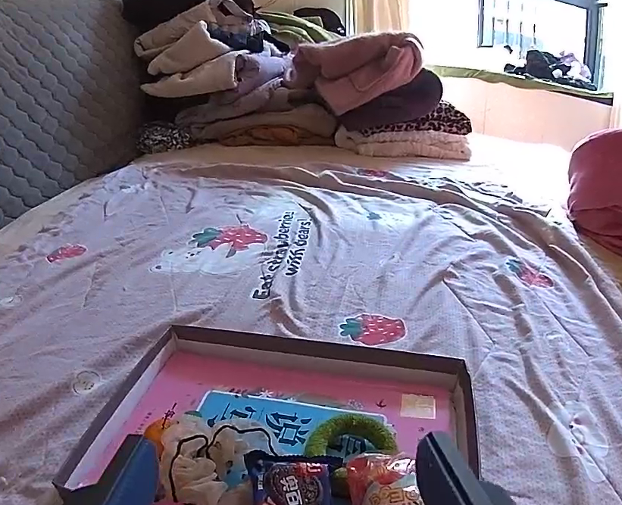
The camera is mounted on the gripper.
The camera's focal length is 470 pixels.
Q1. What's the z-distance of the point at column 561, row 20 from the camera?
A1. 282.7 cm.

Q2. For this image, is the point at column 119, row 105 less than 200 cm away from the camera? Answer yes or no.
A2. Yes.

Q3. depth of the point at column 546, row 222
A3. 72.2 cm.

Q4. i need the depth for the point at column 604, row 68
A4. 274.3 cm.

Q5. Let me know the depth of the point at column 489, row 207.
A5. 85.7 cm.

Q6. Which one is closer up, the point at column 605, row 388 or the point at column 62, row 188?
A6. The point at column 605, row 388.

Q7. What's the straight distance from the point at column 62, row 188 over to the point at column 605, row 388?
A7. 116.5 cm.

